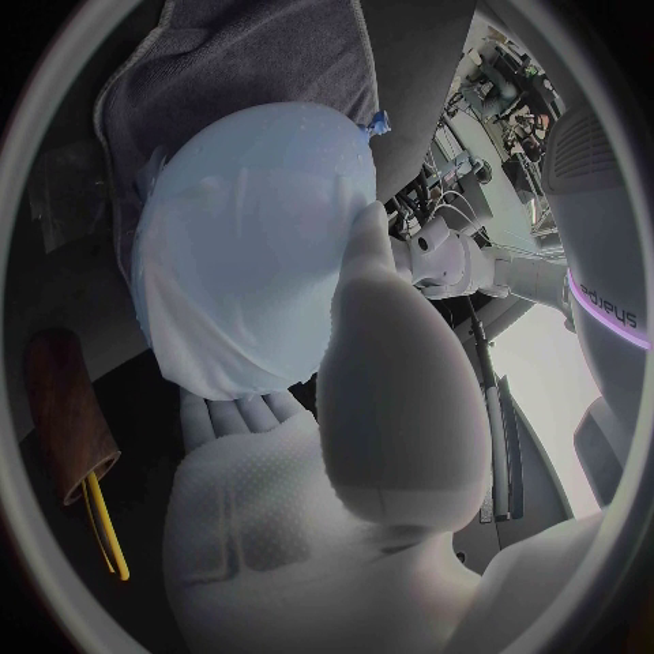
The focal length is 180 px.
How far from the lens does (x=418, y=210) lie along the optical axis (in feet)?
2.216

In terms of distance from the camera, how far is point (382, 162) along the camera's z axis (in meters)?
0.321
